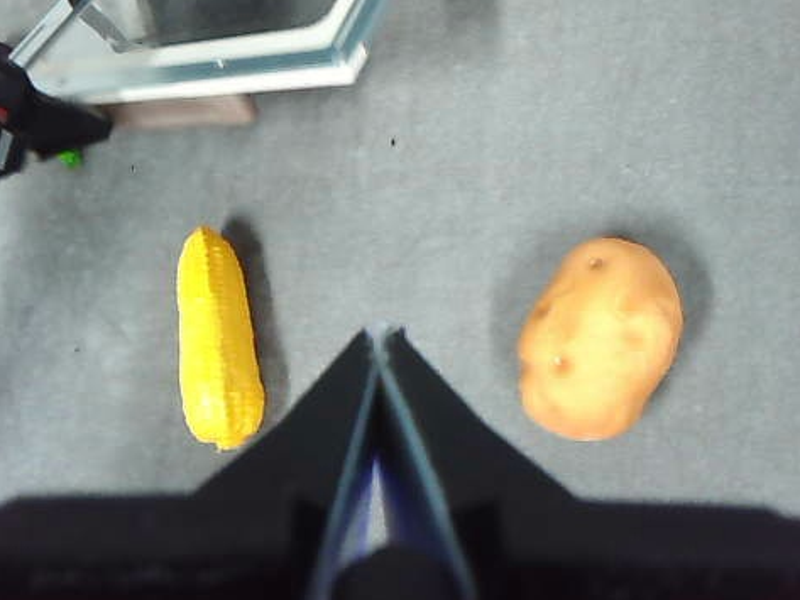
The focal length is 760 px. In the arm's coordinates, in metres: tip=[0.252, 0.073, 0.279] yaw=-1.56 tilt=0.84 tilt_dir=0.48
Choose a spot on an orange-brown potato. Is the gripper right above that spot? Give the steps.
Orange-brown potato: at (599, 337)
Going straight down, the gripper lands at: (632, 432)
Gap right in the picture ~ -0.005 m
Gap up in the picture ~ 0.038 m
Picture right, in the arm's axes = (cos(yaw), sin(yaw)) = (cos(-1.56), sin(-1.56)) = (0.011, -1.000)
Picture up, in the arm's axes = (-sin(yaw), cos(yaw)) = (1.000, 0.011)
Move = gap right * picture right + gap up * picture up = -0.005 * (0.011, -1.000) + 0.038 * (1.000, 0.011) = (0.038, 0.005) m
Target = tip + move = (0.252, 0.073) + (0.038, 0.005) = (0.290, 0.078) m
Distance to move = sqrt(0.038**2 + 0.005**2) = 0.038 m
Lined up (within 0.02 m)? 0.038 >= 0.02, so no
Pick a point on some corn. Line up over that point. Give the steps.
Corn: at (224, 396)
Going straight down, the gripper lands at: (632, 432)
Gap right in the picture ~ -0.219 m
Gap up in the picture ~ 0.023 m
Picture right, in the arm's axes = (cos(yaw), sin(yaw)) = (cos(-1.56), sin(-1.56)) = (0.011, -1.000)
Picture up, in the arm's axes = (-sin(yaw), cos(yaw)) = (1.000, 0.011)
Move = gap right * picture right + gap up * picture up = -0.219 * (0.011, -1.000) + 0.023 * (1.000, 0.011) = (0.021, 0.219) m
Target = tip + move = (0.252, 0.073) + (0.021, 0.219) = (0.273, 0.292) m
Distance to move = sqrt(0.021**2 + 0.219**2) = 0.220 m
Lined up to begin with (within 0.02 m)? 0.220 >= 0.02, so no
